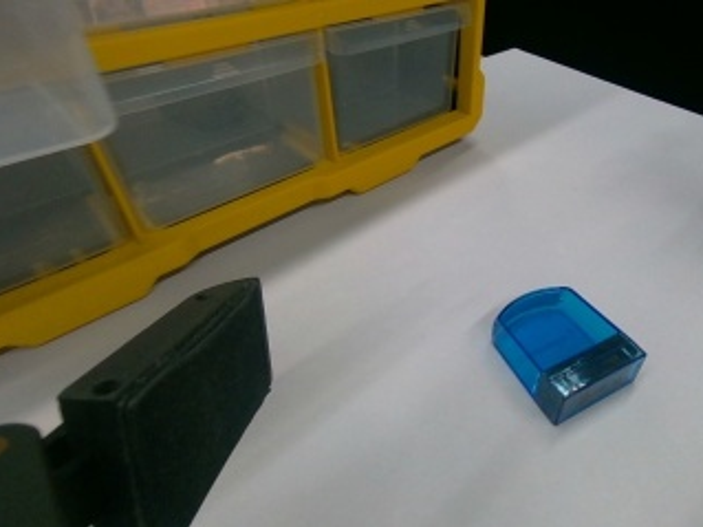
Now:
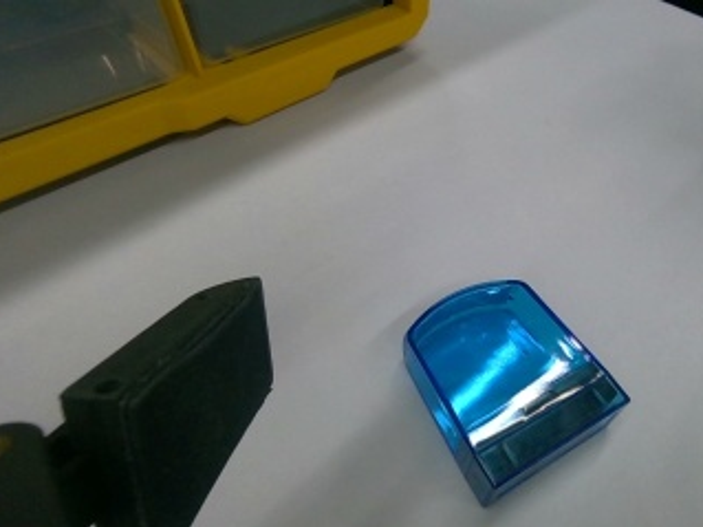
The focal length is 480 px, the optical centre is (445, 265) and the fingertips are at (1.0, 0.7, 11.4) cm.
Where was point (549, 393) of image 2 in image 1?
[594, 352]
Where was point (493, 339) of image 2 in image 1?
[555, 322]
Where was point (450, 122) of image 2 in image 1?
[503, 190]
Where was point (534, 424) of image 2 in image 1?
[585, 367]
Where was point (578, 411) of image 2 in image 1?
[613, 360]
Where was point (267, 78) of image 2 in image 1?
[377, 162]
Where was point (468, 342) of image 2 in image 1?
[539, 325]
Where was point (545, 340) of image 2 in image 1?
[588, 322]
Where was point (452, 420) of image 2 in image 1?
[535, 366]
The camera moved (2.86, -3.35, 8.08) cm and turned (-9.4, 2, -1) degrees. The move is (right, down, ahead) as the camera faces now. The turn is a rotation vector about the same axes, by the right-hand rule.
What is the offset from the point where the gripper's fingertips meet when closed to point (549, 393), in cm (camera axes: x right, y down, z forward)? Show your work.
Same point in image 1: (594, 352)
Lens distortion: small
With the camera's turn undone = (594, 352) rotated by (9.4, -2, 1) degrees = (573, 274)
Parallax in y = 274 - 393 = -119 px
Pixels from centre = 274 - 265 = 9 px
Depth = (focal length * move down - pixels from centre * move ahead) / parallax = (480 * (-3.35) - 9 * 8.08) / (-119) = (-1608 - 72.72) / (-119) = -1680.72 / (-119) = 14.1 cm
Right of the camera = (x - centre x) * depth / focal length = (549 - 445) * 14.1 / 480 = 3.1 cm
Down from the camera = (y - centre y) * depth / focal length = (393 - 265) * 14.1 / 480 = 3.8 cm
From the fingertips = (right, down, depth) - fingertips = (3.1, 3.8, 14.1) - (1.0, 0.7, 11.4) = (2.1, 3.1, 2.7) cm
If I closed now, would that point be between the fingertips? no
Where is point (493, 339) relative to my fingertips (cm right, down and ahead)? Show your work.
Same point in image 1: (555, 322)
Lens distortion: small
With the camera's turn undone = (555, 322) rotated by (9.4, -2, 1) degrees = (537, 245)
Parallax in y = 245 - 339 = -94 px
Pixels from centre = 245 - 265 = -20 px
Depth = (focal length * move down - pixels from centre * move ahead) / parallax = (480 * (-3.35) - (-20) * 8.08) / (-94) = (-1608 - (-161.6)) / (-94) = -1446.4 / (-94) = 15.4 cm
Right of the camera = (x - centre x) * depth / focal length = (493 - 445) * 15.4 / 480 = 1.5 cm
Down from the camera = (y - centre y) * depth / focal length = (339 - 265) * 15.4 / 480 = 2.4 cm
From the fingertips = (right, down, depth) - fingertips = (1.5, 2.4, 15.4) - (1.0, 0.7, 11.4) = (0.5, 1.7, 4.0) cm
If I closed now, would that point be between the fingertips? no
